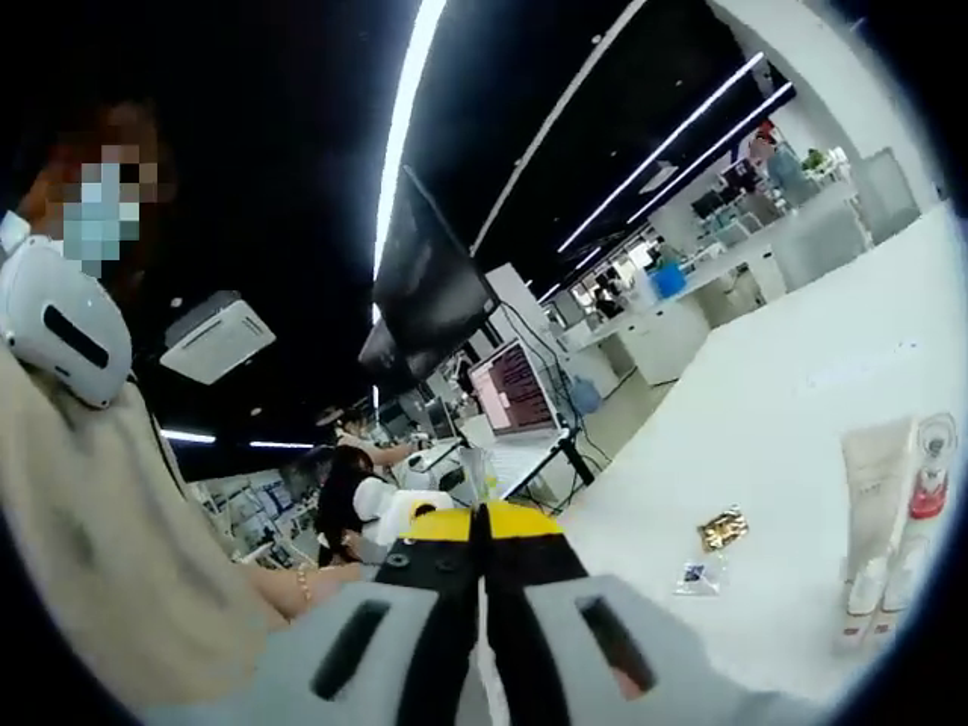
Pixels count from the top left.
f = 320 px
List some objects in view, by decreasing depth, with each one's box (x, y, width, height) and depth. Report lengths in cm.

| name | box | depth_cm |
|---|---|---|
| black monitor | [691, 191, 32, 28] | 350.7 |
| gray office chair | [715, 221, 34, 27] | 227.8 |
| laptop | [469, 339, 97, 160] | 78.7 |
| black monitor | [374, 168, 124, 204] | 69.2 |
| gold foil wrapper | [699, 507, 50, 45] | 26.6 |
| small clear plastic packet | [673, 551, 55, 45] | 23.1 |

